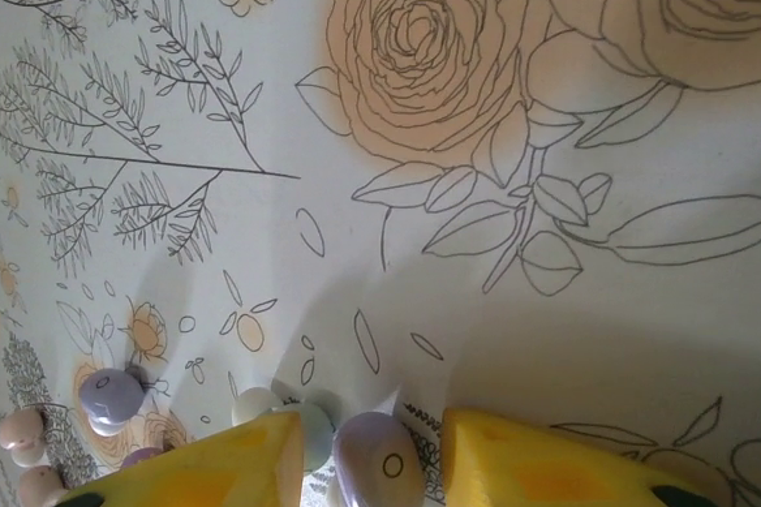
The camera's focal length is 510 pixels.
(1) Find the depth of the lilac bud.
Solution: 3.6 in.
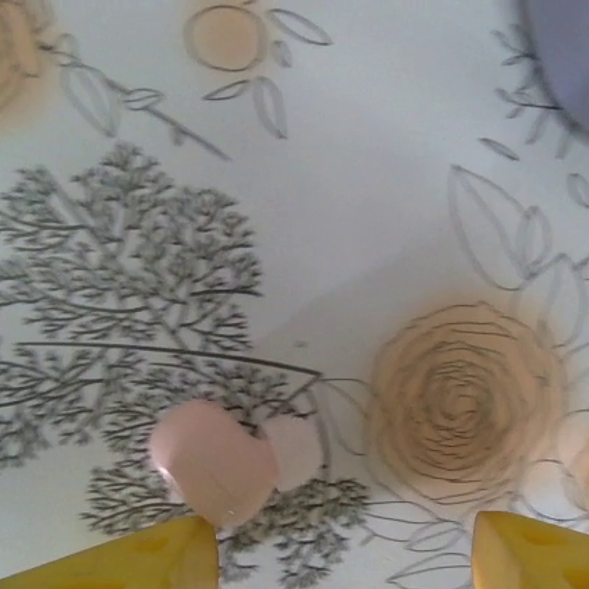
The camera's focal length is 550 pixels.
(2) Find the depth of the pink earbud located at column 217, row 467.
Solution: 3.5 in.
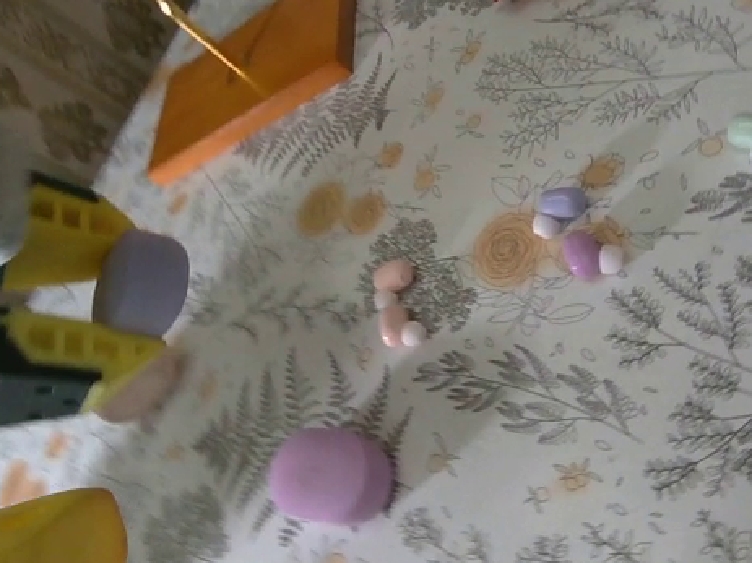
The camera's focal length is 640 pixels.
(3) Find the depth of the earbuds located at column 395, row 305.
Solution: 12.4 in.
